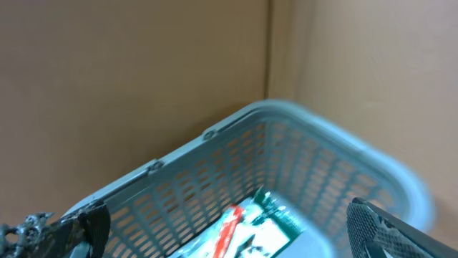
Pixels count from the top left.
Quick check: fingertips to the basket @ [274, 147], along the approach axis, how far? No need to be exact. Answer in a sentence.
For the fingertips to be even with the basket @ [274, 147], the arm must advance 35 cm.
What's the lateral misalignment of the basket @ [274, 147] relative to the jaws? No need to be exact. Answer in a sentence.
The lateral move that lines the hand up with the basket @ [274, 147] is 9 cm right.
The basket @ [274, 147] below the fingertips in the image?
No.
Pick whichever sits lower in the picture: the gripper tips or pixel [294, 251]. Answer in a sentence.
In the picture, pixel [294, 251] appears lower than the gripper tips.
